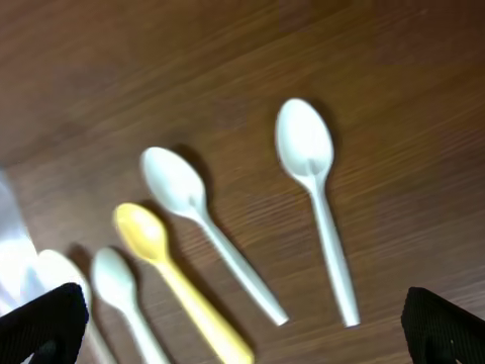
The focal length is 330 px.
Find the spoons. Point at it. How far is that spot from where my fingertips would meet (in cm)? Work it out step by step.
Where the fingertips would meet: pixel (242, 301), depth ≈ 9.5 cm
Spoons: pixel (305, 152), depth ≈ 24.2 cm
Forward = object depth - fingertip depth = 24.2 - 9.5 = 14.7 cm
Right of the fingertips ≈ 4.6 cm
Down from the fingertips ≈ -5.6 cm
Total distance = √(forward² + right² + down²) = √(14.7² + 4.6² + (-5.6)²) = 16.4 cm
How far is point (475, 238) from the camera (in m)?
0.223
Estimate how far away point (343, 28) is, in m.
0.245
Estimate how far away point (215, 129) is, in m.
0.262
